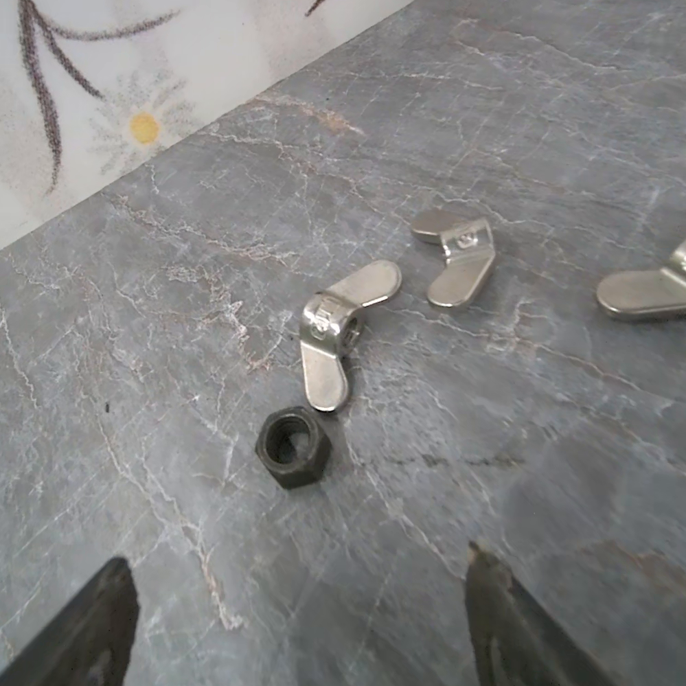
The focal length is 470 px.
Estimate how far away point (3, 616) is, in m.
0.155
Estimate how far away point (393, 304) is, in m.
0.178
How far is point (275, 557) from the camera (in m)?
0.139
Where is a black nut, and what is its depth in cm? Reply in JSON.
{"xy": [291, 440], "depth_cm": 15.6}
